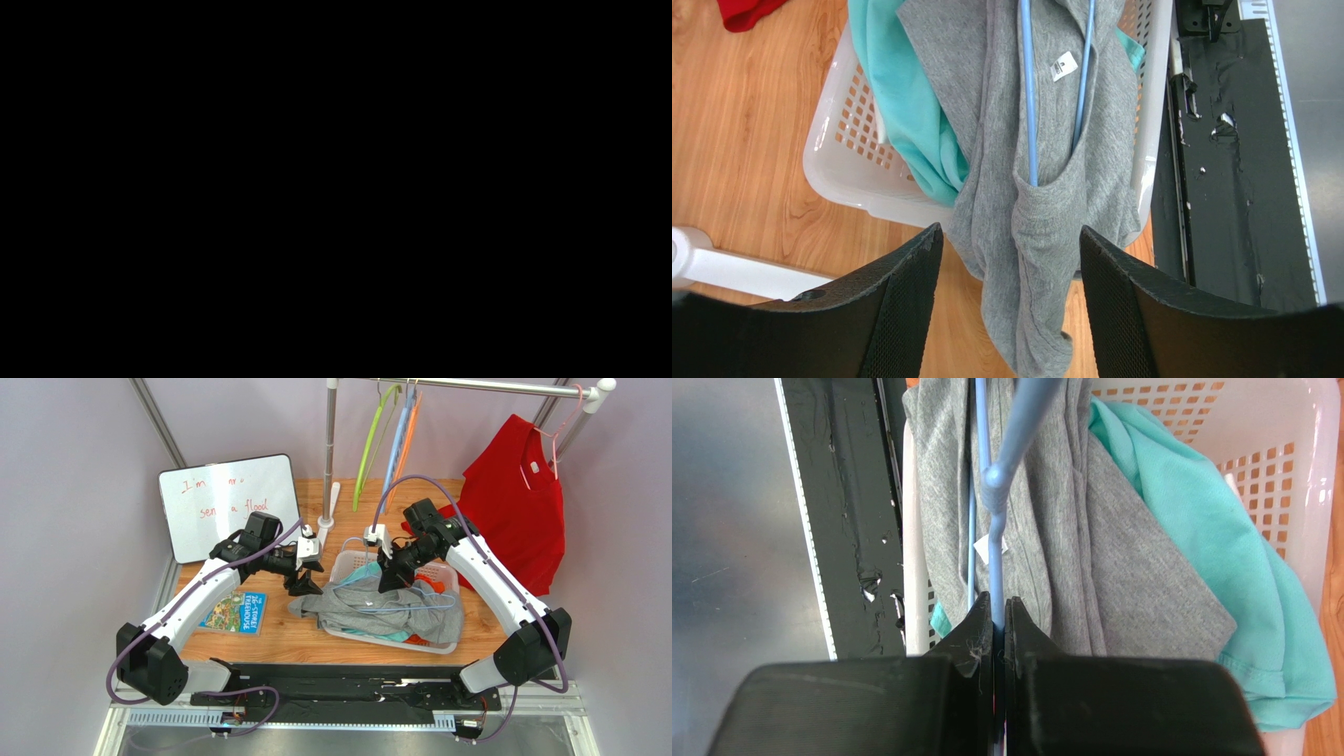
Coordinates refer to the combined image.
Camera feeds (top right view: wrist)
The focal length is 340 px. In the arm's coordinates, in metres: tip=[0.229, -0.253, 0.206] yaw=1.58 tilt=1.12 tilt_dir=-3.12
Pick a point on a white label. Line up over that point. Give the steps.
White label: pixel (1062, 67)
Going straight down, the gripper lands at: (1013, 246)
Gap right in the image ≈ 0.031 m
Gap up in the image ≈ 0.119 m
Image right, in the arm's axes = (cos(yaw), sin(yaw)) = (cos(1.58), sin(1.58)) = (-0.009, 1.000)
Image up, in the arm's axes = (-sin(yaw), cos(yaw)) = (-1.000, -0.009)
Move = gap right * image right + gap up * image up = 0.031 * (-0.009, 1.000) + 0.119 * (-1.000, -0.009) = (-0.119, 0.030) m
Goal = tip + move = (0.229, -0.253) + (-0.119, 0.030) = (0.110, -0.223) m
Distance to move = sqrt((-0.119)^2 + 0.030^2) = 0.123 m
Lined up to begin with (within 0.02 m)? 0.123 >= 0.02, so no
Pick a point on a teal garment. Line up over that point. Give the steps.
Teal garment: pixel (908, 102)
Going straight down, the gripper lands at: (1013, 246)
Gap right in the image ≈ -0.085 m
Gap up in the image ≈ 0.115 m
Image right, in the arm's axes = (cos(yaw), sin(yaw)) = (cos(1.58), sin(1.58)) = (-0.009, 1.000)
Image up, in the arm's axes = (-sin(yaw), cos(yaw)) = (-1.000, -0.009)
Move = gap right * image right + gap up * image up = -0.085 * (-0.009, 1.000) + 0.115 * (-1.000, -0.009) = (-0.114, -0.086) m
Goal = tip + move = (0.229, -0.253) + (-0.114, -0.086) = (0.115, -0.339) m
Distance to move = sqrt((-0.114)^2 + (-0.086)^2) = 0.143 m
Lined up to begin with (within 0.02 m)? 0.143 >= 0.02, so no
